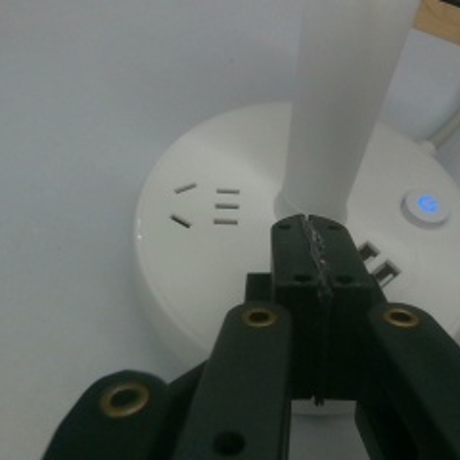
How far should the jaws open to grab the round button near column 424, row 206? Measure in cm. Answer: Around 1.5 cm
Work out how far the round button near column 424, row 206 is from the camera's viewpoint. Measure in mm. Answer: Around 143 mm
